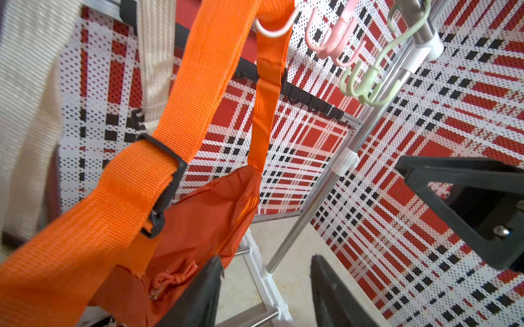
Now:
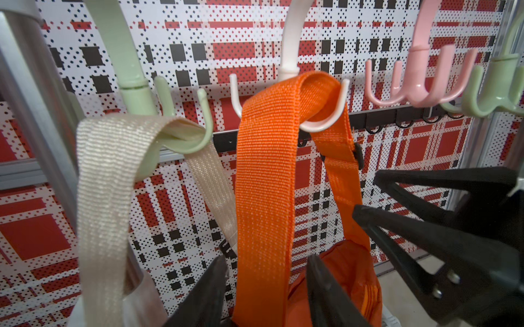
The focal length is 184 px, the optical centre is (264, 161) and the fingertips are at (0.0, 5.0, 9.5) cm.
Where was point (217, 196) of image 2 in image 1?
[155, 48]
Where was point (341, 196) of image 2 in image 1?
[258, 118]
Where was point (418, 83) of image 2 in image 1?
[334, 43]
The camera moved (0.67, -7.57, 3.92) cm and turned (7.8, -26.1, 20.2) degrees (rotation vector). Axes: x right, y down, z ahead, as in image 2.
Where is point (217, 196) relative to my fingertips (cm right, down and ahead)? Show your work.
Match in image 1: (155, 48)
Lens distortion: small, but non-square pixels can throw off triangulation
Depth by eye ≈ 16.0 cm
Right of the camera ≈ -4.1 cm
Down from the camera ≈ 2.8 cm
Offset = (right, down, depth) - fingertips = (-4.1, 2.8, 16.0) - (0.0, 5.0, 9.5) = (-4.1, -2.2, 6.5) cm
Between the fingers? no
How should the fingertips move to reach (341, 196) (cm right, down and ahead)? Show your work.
Match in image 1: (258, 118)
Lens distortion: small, but non-square pixels can throw off triangulation
Depth by eye ≈ 21.3 cm
Right of the camera ≈ 8.8 cm
Down from the camera ≈ 3.8 cm
Offset = (right, down, depth) - fingertips = (8.8, 3.8, 21.3) - (0.0, 5.0, 9.5) = (8.8, -1.2, 11.8) cm
Between the fingers? no
